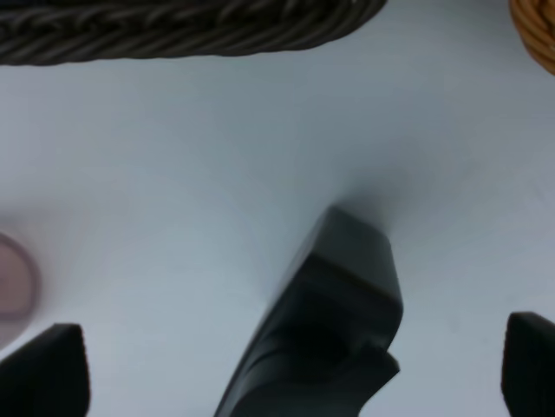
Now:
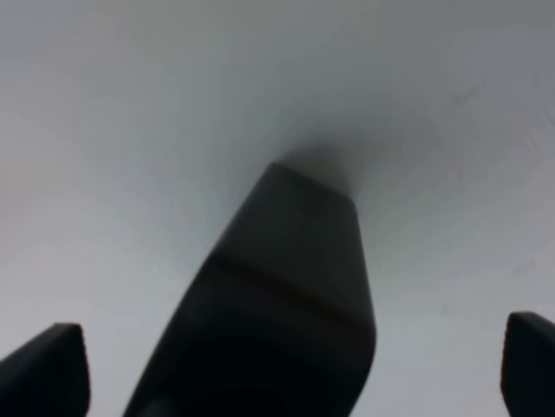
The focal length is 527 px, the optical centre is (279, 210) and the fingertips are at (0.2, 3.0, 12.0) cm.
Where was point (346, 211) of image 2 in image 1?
[383, 241]
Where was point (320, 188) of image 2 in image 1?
[364, 225]
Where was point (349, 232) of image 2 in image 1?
[386, 254]
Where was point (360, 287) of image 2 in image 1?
[392, 282]
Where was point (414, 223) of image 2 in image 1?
[433, 256]
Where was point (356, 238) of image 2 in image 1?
[390, 259]
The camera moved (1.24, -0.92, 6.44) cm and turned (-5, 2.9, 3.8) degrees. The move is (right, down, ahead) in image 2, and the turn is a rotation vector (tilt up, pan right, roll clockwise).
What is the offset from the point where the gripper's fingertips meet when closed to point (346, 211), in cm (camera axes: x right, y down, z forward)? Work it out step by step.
Same point in image 1: (383, 241)
Lens distortion: small
Corrected for the turn = (383, 241) rotated by (5, -2.9, -3.8) degrees = (356, 189)
Parallax in y = 189 − 211 = -22 px
Pixels from centre = 189 − 210 = -21 px
Depth = (focal length × move down − pixels from centre × move ahead) ÷ parallax = (527 × (-0.92) − (-21) × 6.44) ÷ (-22) = (-484.84 − (-135.24)) ÷ (-22) = -349.6 ÷ (-22) = 15.9 cm
Right of the camera = (x − centre x) × depth ÷ focal length = (346 − 279) × 15.9 ÷ 527 = 2.0 cm
Down from the camera = (y − centre y) × depth ÷ focal length = (211 − 210) × 15.9 ÷ 527 = 0.0 cm
From the fingertips = (right, down, depth) − fingertips = (2.0, 0.0, 15.9) − (0.2, 3.0, 12.0) = (1.8, -3.0, 3.9) cm
Is that point where the fingertips would close? no
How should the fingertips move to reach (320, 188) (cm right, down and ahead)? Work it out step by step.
Same point in image 1: (364, 225)
Lens distortion: small
Corrected for the turn = (364, 225) rotated by (5, -2.9, -3.8) degrees = (336, 174)
Parallax in x = 336 − 320 = 16 px
Pixels from centre = 336 − 279 = 57 px
Depth = (focal length × move right − pixels from centre × move ahead) ÷ parallax = (527 × 1.24 − 57 × 6.44) ÷ 16 = (653.48 − 367.08) ÷ 16 = 286.4 ÷ 16 = 17.9 cm
Right of the camera = (x − centre x) × depth ÷ focal length = (320 − 279) × 17.9 ÷ 527 = 1.4 cm
Down from the camera = (y − centre y) × depth ÷ focal length = (188 − 210) × 17.9 ÷ 527 = -0.7 cm
From the fingertips = (right, down, depth) − fingertips = (1.4, -0.7, 17.9) − (0.2, 3.0, 12.0) = (1.2, -3.7, 5.9) cm
Is that point where the fingertips would close? no
